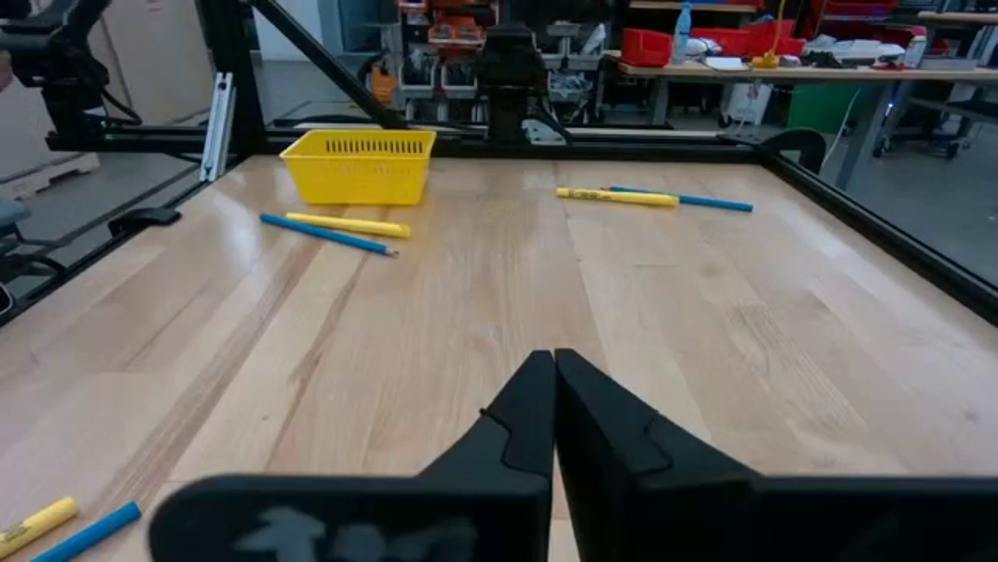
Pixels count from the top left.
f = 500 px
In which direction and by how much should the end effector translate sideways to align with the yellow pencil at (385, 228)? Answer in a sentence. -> The TCP must translate sideways to align with the yellow pencil at (385, 228), by 12.3 cm left.
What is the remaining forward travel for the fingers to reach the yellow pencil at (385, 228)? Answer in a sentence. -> The forward distance from the fingertips along the tool axis to the yellow pencil at (385, 228) is 37.2 cm.
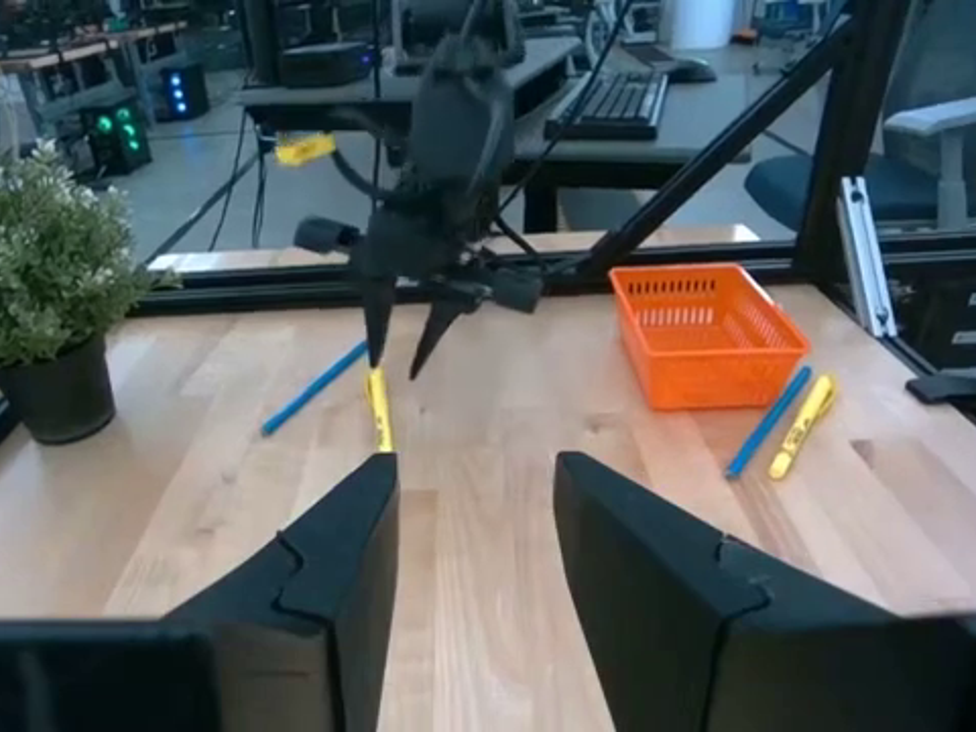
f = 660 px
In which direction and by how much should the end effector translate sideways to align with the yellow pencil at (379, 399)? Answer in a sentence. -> The TCP must translate sideways to align with the yellow pencil at (379, 399), by 4.6 cm left.
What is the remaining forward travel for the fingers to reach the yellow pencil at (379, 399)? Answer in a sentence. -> The forward distance from the fingertips along the tool axis to the yellow pencil at (379, 399) is 38.9 cm.
